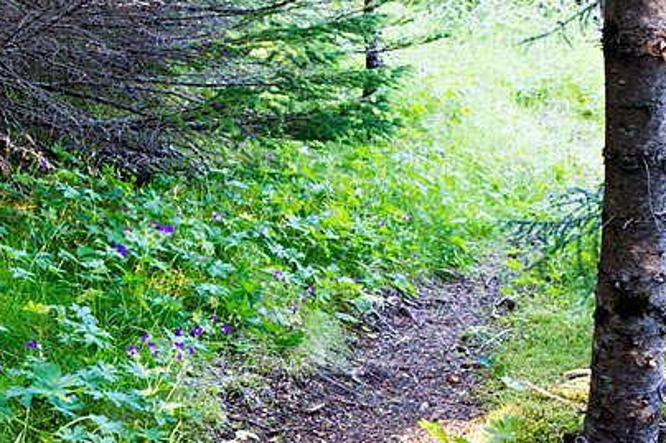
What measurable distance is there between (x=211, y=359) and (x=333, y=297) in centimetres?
178

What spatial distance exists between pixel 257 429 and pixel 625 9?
2.60 meters

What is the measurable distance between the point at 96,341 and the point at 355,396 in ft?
5.73

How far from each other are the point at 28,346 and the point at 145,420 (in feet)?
2.12

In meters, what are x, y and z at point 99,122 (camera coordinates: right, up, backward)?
(-1.73, 0.73, -6.19)

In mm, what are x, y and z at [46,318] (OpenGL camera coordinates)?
(-1453, -493, -4175)

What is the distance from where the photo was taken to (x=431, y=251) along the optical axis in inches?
312

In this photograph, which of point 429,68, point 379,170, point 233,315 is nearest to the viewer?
point 233,315

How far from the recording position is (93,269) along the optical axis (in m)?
4.80

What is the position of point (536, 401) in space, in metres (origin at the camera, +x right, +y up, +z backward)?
(1.11, -0.98, -4.61)

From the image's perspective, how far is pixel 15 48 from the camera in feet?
17.1

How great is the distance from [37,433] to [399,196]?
592cm

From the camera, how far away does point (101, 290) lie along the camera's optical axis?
15.4ft

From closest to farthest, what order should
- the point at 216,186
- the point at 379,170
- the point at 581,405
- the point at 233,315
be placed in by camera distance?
the point at 581,405 → the point at 233,315 → the point at 216,186 → the point at 379,170

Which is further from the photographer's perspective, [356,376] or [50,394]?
[356,376]

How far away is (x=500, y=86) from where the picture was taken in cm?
1795

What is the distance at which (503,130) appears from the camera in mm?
14291

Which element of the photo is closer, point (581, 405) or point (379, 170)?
point (581, 405)

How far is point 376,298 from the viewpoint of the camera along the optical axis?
6395mm

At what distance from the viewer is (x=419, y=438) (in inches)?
175

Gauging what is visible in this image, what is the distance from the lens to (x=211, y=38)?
6.53 metres

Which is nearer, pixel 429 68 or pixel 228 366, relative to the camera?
pixel 228 366

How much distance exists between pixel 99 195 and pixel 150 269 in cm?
85
